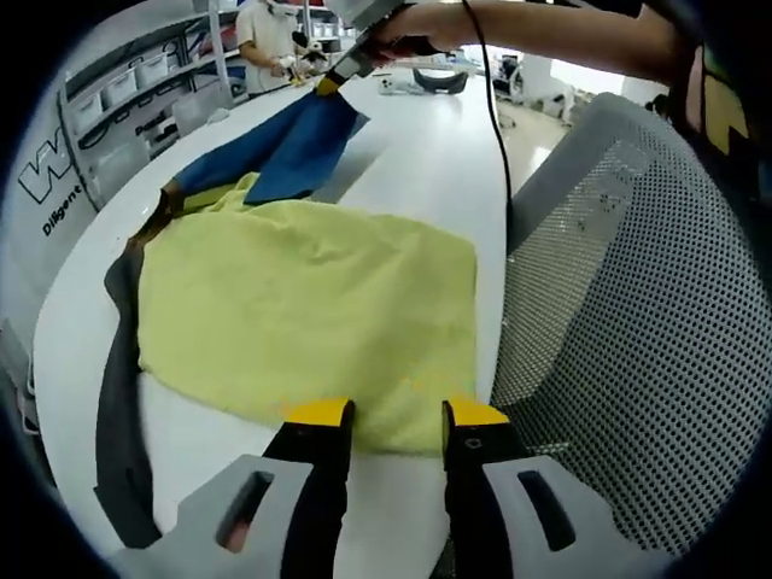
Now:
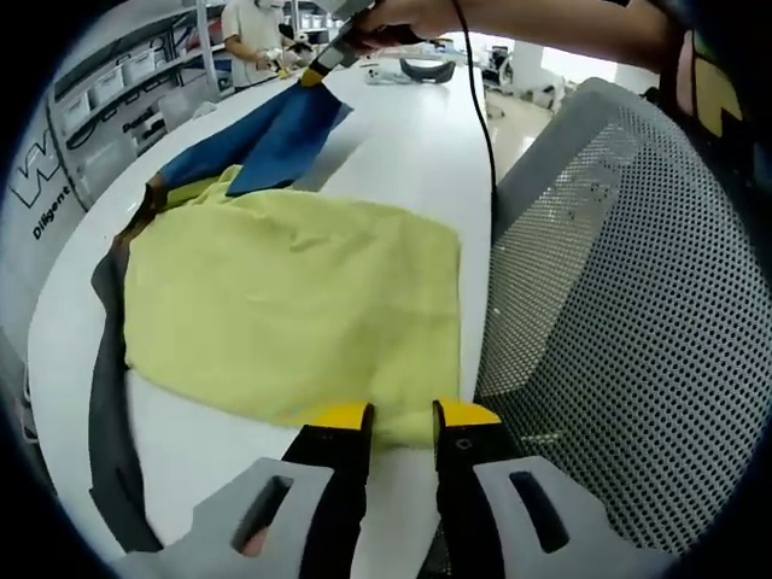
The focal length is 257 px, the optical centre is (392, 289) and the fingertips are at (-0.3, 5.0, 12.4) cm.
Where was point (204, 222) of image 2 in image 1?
[221, 230]
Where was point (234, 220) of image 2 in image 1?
[252, 229]
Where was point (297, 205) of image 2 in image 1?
[317, 216]
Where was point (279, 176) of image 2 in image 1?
[297, 187]
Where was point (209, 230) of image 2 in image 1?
[226, 238]
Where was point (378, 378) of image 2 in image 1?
[393, 388]
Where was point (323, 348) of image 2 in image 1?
[341, 357]
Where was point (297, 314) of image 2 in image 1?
[315, 324]
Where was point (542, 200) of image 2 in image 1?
[554, 212]
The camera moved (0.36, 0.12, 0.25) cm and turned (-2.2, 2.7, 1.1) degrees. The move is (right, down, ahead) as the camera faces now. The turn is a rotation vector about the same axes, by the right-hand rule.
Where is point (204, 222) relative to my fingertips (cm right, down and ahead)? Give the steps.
Match in image 1: (221, 230)
Lens distortion: too large to triangulate
Estimated depth ≈ 18.8 cm
Right of the camera ≈ -17.7 cm
Down from the camera ≈ -6.3 cm
Offset = (right, down, depth) - fingertips = (-17.7, -6.3, 18.8) - (-0.3, 5.0, 12.4) = (-17.4, -11.3, 6.4) cm
Between the fingers? no
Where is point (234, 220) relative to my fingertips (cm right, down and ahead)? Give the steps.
Match in image 1: (252, 229)
Lens distortion: too large to triangulate
Estimated depth ≈ 18.9 cm
Right of the camera ≈ -13.9 cm
Down from the camera ≈ -6.1 cm
Offset = (right, down, depth) - fingertips = (-13.9, -6.1, 18.9) - (-0.3, 5.0, 12.4) = (-13.6, -11.1, 6.5) cm
Between the fingers? no
